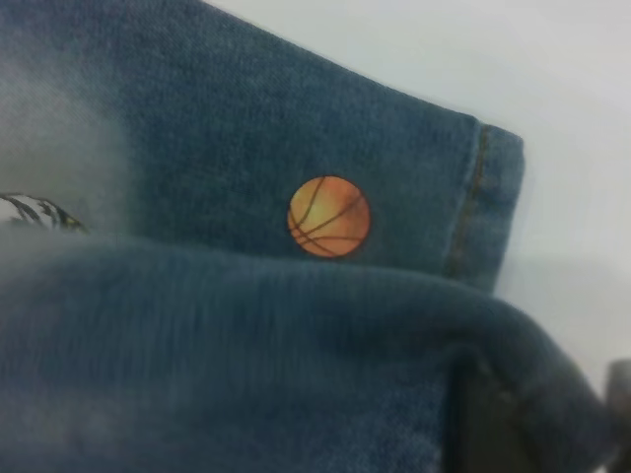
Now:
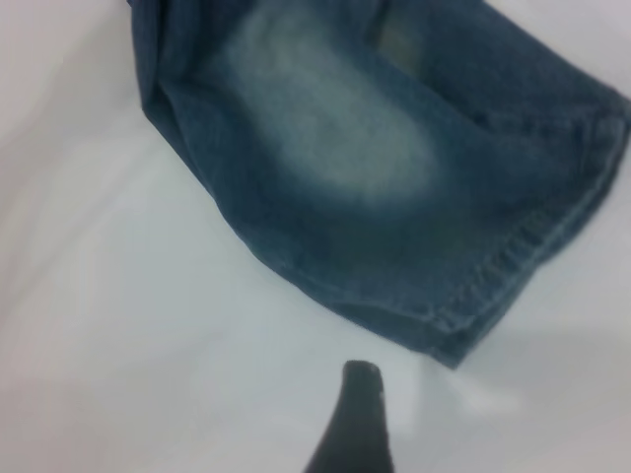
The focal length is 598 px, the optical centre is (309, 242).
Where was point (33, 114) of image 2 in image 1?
out of view
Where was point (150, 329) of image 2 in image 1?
out of view
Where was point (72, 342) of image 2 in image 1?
out of view
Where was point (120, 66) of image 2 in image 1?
out of view
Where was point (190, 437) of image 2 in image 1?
out of view
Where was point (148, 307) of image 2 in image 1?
out of view
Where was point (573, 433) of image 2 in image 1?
out of view
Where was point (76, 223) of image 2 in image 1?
out of view
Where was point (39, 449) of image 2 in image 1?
out of view
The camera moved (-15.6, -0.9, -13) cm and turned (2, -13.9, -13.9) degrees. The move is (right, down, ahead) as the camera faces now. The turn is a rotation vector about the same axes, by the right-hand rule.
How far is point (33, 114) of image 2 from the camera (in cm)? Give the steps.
Match in image 1: out of view, so can't triangulate
Estimated depth ≈ 46.2 cm
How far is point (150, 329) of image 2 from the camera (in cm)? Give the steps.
Match in image 1: out of view, so can't triangulate
Estimated depth ≈ 40.5 cm
